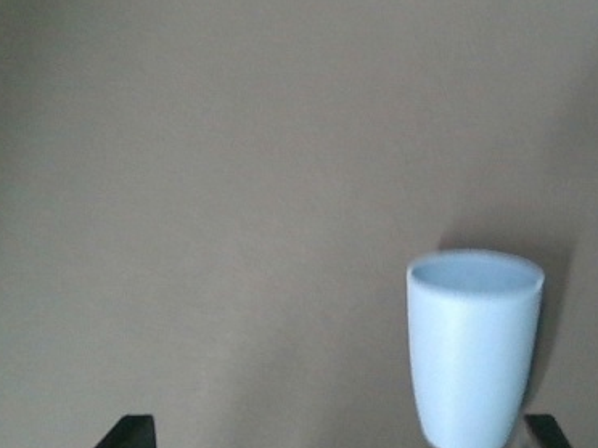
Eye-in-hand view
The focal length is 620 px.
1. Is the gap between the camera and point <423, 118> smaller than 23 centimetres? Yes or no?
No
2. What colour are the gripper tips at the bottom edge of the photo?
The gripper tips are black.
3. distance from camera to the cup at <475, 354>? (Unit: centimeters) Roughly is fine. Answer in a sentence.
The z-distance from the camera to the cup at <475, 354> is 35 centimetres.
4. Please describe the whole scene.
A smooth, pale blue cup without a handle stands on a plain grey surface towards the lower right of the view. It casts a soft shadow on the surface, and the dark tips of a gripper are visible along the bottom edge. The rest of the surface is empty.
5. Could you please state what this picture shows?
The picture shows a light blue, tapered cup on a bare grey surface, viewed from a camera mounted beside a gripper.
